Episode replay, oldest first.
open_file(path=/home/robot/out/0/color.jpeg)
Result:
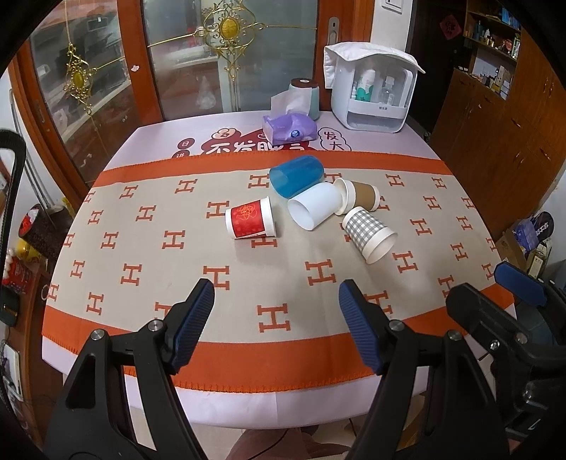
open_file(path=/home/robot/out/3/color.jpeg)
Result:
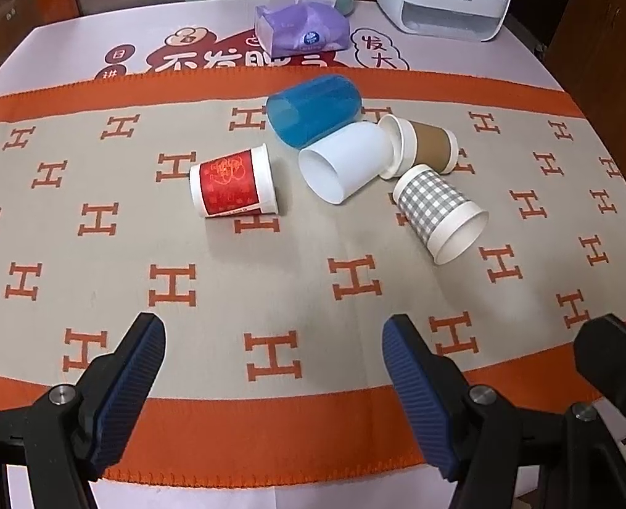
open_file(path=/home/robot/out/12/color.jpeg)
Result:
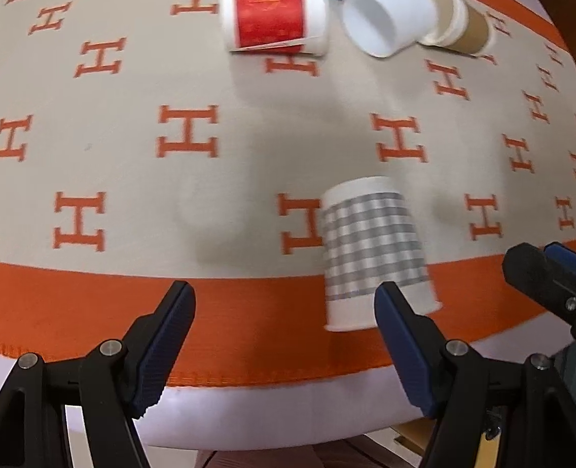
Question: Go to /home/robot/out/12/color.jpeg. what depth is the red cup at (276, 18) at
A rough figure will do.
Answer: Approximately 19 cm.

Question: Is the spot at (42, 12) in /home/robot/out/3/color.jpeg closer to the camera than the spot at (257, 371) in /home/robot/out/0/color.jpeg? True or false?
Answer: False.

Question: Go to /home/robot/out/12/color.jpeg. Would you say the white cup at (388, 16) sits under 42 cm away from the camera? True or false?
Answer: True.

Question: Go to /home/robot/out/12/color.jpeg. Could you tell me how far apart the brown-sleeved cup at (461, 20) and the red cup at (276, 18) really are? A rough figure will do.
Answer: Approximately 20 cm.

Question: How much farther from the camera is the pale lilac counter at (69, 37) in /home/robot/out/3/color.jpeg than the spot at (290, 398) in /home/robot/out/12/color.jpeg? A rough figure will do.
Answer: 36 cm.

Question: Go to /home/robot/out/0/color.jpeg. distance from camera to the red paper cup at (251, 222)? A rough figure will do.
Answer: Approximately 36 cm.

